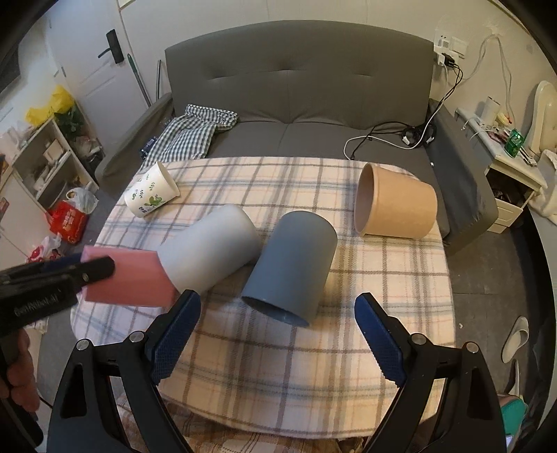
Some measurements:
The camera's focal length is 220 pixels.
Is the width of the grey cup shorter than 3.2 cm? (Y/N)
N.
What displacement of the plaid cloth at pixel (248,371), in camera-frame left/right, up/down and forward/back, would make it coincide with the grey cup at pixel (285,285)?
Right 3.7 cm, then up 10.2 cm, then back 1.8 cm.
